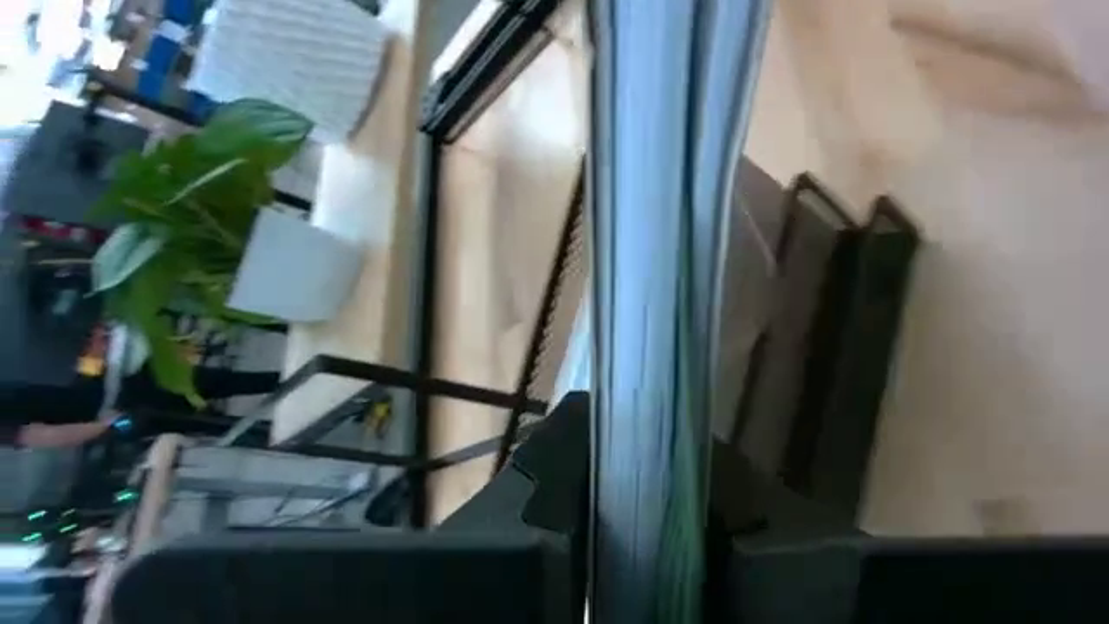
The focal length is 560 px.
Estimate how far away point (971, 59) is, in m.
0.25
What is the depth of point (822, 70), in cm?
31.4
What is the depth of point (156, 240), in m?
0.33
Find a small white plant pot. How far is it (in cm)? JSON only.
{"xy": [302, 266], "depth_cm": 37.2}
